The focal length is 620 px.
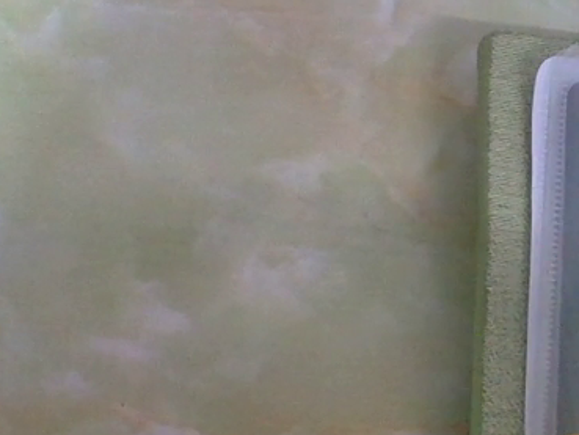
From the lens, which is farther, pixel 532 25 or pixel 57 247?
pixel 532 25

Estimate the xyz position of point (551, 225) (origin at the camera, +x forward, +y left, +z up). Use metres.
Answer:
(0.100, -0.041, -0.001)

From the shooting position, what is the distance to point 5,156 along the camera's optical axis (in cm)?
9.8

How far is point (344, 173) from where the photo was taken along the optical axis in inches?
4.35

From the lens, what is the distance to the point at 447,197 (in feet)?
0.375

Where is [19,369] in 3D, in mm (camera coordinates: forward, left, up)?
(94, 43, -24)

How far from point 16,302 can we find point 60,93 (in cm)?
3.5

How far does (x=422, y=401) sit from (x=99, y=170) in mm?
68

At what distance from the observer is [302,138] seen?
0.110 metres

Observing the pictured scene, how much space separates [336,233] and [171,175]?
30 millimetres

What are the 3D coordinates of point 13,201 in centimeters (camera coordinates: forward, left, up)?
(9.8, 4.5, 0.3)

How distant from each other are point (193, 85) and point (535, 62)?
2.27 inches

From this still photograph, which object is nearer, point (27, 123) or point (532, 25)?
point (27, 123)

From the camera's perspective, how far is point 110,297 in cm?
9.9

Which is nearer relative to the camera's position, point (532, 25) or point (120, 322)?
point (120, 322)

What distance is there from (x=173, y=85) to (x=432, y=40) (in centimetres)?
4.9

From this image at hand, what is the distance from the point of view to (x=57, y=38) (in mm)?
103

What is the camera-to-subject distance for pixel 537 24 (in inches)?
4.86

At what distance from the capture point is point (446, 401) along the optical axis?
0.109 m

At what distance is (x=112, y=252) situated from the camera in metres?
0.100

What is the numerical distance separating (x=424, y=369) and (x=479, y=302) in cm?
1.6
